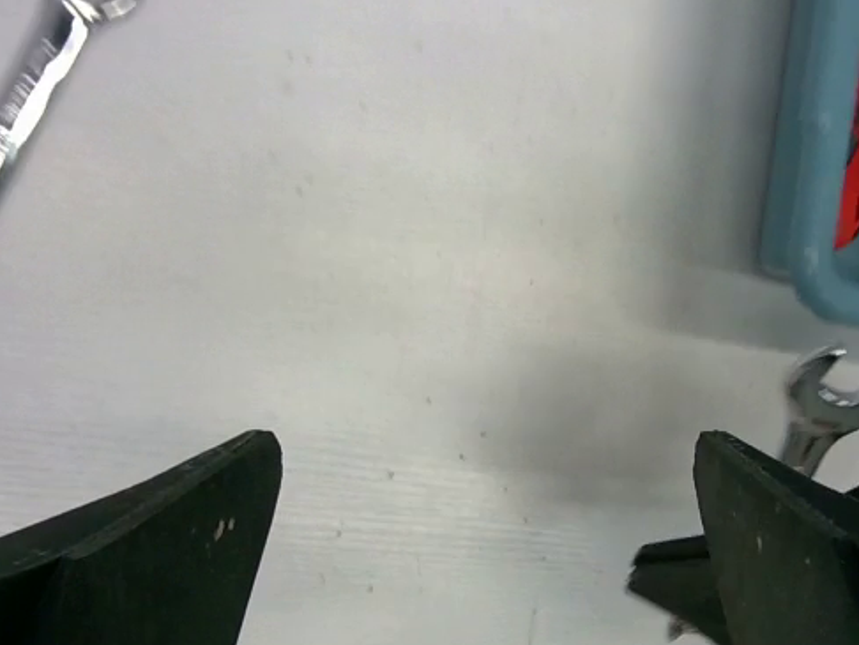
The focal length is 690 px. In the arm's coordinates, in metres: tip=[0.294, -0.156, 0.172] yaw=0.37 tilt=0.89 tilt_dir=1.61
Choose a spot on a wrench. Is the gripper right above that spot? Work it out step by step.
Wrench: at (80, 6)
Spot straight below the gripper: (354, 385)
Gap right in the image ≈ -0.102 m
Gap up in the image ≈ 0.151 m
Image right, in the arm's axes = (cos(yaw), sin(yaw)) = (cos(0.37), sin(0.37)) = (0.932, 0.362)
Image up, in the arm's axes = (-sin(yaw), cos(yaw)) = (-0.362, 0.932)
Move = gap right · image right + gap up · image up = -0.102 · (0.932, 0.362) + 0.151 · (-0.362, 0.932) = (-0.150, 0.104) m
Goal = tip + move = (0.294, -0.156) + (-0.150, 0.104) = (0.144, -0.052) m
Distance to move = √((-0.150)² + 0.104²) = 0.183 m
Lined up (within 0.02 m)? 0.183 ≥ 0.02, so no
